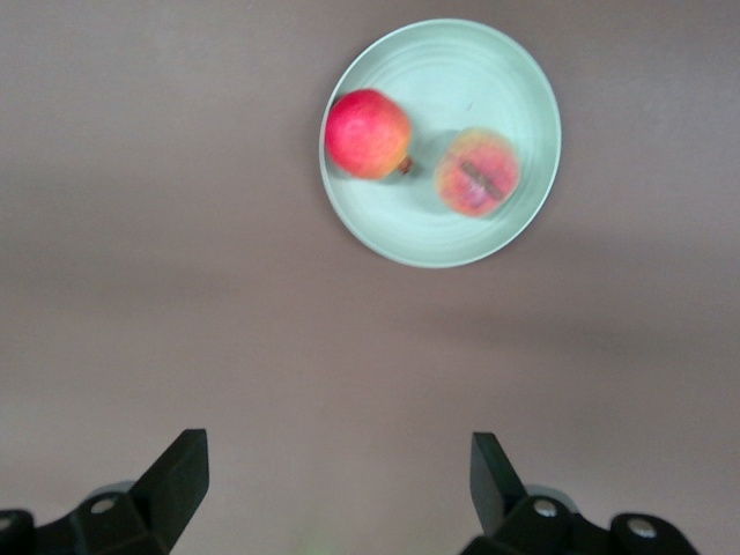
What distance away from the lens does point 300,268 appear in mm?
495

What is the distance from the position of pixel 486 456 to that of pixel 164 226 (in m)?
0.458

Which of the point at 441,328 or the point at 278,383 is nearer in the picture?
the point at 441,328

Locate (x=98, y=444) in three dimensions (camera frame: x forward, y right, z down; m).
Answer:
(0.589, -0.364, 0.220)

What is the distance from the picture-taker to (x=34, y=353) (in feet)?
1.804

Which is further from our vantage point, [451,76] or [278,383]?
[278,383]

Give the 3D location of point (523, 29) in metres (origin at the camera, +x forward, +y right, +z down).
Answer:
(0.408, 0.138, -0.230)

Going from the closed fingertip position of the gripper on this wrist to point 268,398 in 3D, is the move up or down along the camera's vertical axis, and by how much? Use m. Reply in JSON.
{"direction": "down", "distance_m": 0.087}

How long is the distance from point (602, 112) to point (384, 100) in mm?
216

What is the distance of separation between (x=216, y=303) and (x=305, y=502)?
30.0 cm

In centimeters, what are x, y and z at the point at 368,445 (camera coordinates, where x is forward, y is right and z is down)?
(56.4, -0.6, 21.0)

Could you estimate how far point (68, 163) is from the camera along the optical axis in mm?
472

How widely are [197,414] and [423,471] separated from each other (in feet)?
0.977

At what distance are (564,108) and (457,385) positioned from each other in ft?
1.046

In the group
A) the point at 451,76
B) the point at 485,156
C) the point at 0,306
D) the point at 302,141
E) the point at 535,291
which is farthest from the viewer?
the point at 0,306

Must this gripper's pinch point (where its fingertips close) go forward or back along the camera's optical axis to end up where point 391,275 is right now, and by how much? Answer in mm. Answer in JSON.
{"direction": "forward", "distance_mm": 327}

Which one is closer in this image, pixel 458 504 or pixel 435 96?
pixel 435 96

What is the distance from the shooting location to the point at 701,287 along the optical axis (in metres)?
0.473

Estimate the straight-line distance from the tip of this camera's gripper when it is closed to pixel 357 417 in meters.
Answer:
0.404

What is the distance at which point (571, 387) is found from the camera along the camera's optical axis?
1.706 feet

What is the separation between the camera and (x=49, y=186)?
48.1 centimetres

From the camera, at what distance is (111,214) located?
0.488 metres

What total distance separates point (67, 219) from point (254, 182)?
220mm

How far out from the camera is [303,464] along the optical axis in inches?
22.84

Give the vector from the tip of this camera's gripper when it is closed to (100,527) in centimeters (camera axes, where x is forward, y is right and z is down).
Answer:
(-6.6, -4.9, -0.5)

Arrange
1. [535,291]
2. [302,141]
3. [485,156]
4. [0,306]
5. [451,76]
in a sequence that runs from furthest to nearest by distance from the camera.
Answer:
[0,306] → [535,291] → [302,141] → [451,76] → [485,156]

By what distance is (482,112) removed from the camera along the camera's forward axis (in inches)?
16.84
